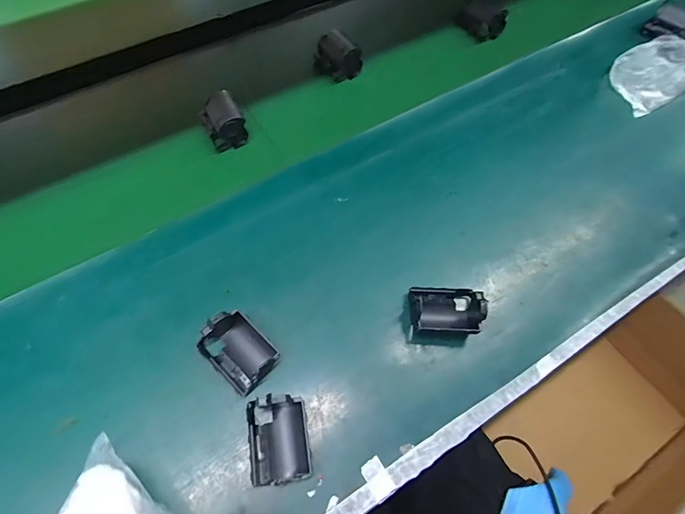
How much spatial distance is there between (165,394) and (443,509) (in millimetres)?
353

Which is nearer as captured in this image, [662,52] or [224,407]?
[224,407]

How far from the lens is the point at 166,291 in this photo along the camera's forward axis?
422mm

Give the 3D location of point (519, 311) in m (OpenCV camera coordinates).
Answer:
(0.191, 0.060, 0.458)

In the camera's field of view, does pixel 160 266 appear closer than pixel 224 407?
No

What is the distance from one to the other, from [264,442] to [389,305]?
7.41 inches

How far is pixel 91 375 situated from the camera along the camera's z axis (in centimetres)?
38.7

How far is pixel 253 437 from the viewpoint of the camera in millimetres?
368

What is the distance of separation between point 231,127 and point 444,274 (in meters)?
0.319

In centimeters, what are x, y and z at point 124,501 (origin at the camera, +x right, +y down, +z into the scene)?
(-17.1, 19.1, 30.8)

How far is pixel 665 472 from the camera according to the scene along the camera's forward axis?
31.27 inches

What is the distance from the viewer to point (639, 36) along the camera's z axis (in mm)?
699

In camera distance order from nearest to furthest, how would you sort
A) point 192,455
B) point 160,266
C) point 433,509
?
point 192,455, point 160,266, point 433,509

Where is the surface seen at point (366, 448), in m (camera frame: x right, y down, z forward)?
(0.022, 0.179, 0.383)

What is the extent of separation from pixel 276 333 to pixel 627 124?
1.911 ft

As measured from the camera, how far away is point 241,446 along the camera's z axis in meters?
0.370

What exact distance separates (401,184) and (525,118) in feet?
0.701

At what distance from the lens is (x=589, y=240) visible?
0.514 m

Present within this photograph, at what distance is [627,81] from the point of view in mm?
633

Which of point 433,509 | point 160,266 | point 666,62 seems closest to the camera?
point 160,266

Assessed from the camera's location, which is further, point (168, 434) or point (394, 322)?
point (394, 322)

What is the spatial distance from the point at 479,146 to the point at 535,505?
437 mm

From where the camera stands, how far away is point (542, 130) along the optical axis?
1.959 feet
